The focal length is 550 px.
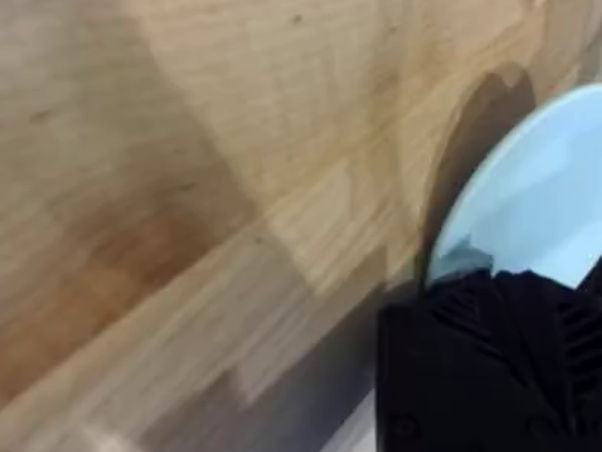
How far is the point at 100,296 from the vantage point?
87 millimetres

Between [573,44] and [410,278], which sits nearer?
[410,278]

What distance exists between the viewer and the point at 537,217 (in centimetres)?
19.3

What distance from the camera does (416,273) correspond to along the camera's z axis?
0.17 meters

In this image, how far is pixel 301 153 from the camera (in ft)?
0.38

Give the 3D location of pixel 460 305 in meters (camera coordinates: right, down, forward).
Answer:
(0.049, 0.025, 0.165)

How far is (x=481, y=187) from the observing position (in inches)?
6.96

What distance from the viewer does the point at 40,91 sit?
7.2cm

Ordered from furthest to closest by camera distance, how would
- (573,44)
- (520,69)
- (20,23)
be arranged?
(573,44), (520,69), (20,23)

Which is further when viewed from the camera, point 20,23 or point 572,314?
point 572,314

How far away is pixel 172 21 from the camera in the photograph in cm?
8.4

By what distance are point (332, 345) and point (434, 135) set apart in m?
0.07

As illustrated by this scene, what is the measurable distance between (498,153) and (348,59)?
7.8 centimetres

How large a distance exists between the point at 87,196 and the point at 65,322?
1.9 cm

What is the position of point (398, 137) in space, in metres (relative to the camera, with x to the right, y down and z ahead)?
(0.026, -0.023, 0.145)

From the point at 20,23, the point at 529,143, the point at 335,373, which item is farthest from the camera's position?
the point at 529,143

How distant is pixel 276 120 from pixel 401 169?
5.5cm

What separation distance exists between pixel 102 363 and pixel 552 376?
108 millimetres

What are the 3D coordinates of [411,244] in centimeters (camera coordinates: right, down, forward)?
(3.3, 0.6, 16.2)

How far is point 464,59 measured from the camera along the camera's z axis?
164 millimetres

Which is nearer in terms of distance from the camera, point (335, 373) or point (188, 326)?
point (188, 326)

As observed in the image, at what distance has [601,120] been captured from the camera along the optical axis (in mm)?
180

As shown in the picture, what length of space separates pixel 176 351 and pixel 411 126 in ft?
0.28
